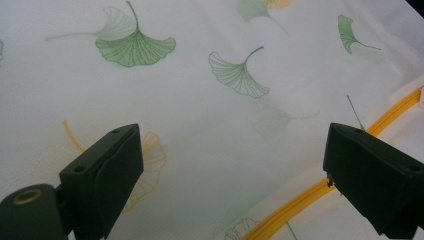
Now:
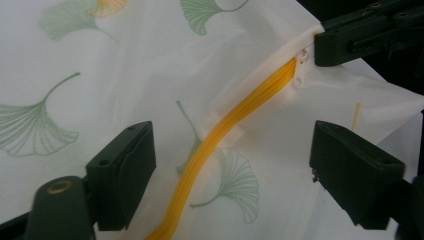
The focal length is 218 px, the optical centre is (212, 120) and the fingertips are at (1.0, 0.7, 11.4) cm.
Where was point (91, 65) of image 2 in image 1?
[269, 43]
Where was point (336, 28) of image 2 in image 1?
out of view
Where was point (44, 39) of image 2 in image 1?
[241, 19]
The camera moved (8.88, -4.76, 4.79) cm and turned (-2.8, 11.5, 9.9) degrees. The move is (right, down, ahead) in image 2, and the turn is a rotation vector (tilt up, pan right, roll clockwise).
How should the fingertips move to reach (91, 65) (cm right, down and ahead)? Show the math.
Match in image 1: (269, 43)
Lens distortion: small
With the camera's turn undone = (269, 43) rotated by (2.8, -11.5, -9.9) degrees = (210, 28)
Shift in x = 210 - 91 = 119 px
Pixels from centre = 210 - 212 = -2 px
Depth = (focal length * move right - pixels from centre * move ahead) / shift = (218 * 8.88 - (-2) * 4.79) / 119 = (1935.84 - (-9.58)) / 119 = 1945.42 / 119 = 16.3 cm
Right of the camera = (x - centre x) * depth / focal length = (91 - 212) * 16.3 / 218 = -9.0 cm
Down from the camera = (y - centre y) * depth / focal length = (65 - 120) * 16.3 / 218 = -4.1 cm
From the fingertips = (right, down, depth) - fingertips = (-9.0, -4.1, 16.3) - (1.0, 0.7, 11.4) = (-10.0, -4.8, 4.9) cm
Between the fingers? no
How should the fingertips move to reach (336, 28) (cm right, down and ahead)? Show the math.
Match in image 1: out of view, so can't triangulate
Depth by eye ≈ 12.9 cm
Right of the camera = (x - centre x) * depth / focal length = (336 - 212) * 12.9 / 218 = 7.3 cm
Down from the camera = (y - centre y) * depth / focal length = (28 - 120) * 12.9 / 218 = -5.4 cm
From the fingertips = (right, down, depth) - fingertips = (7.3, -5.4, 12.9) - (1.0, 0.7, 11.4) = (6.3, -6.1, 1.5) cm
Between the fingers? no
